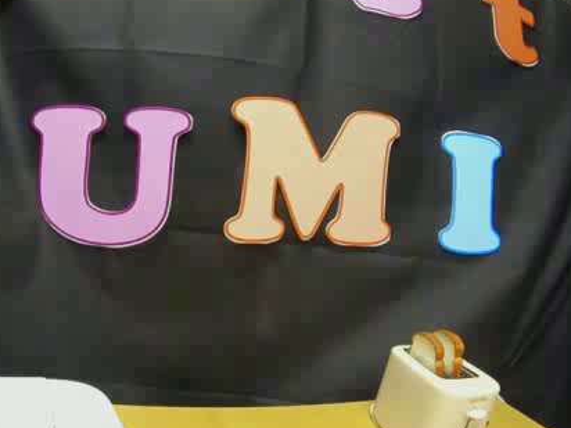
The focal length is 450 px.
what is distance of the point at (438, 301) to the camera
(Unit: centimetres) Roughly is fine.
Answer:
86 centimetres.
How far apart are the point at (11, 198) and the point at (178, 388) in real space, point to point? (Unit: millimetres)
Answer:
516 millimetres.
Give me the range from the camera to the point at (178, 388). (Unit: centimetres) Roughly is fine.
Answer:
77 centimetres.
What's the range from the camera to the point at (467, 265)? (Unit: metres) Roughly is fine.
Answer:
0.86 metres.
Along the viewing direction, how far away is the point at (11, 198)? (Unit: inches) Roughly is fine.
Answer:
26 inches.
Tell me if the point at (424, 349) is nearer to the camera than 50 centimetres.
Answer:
No.
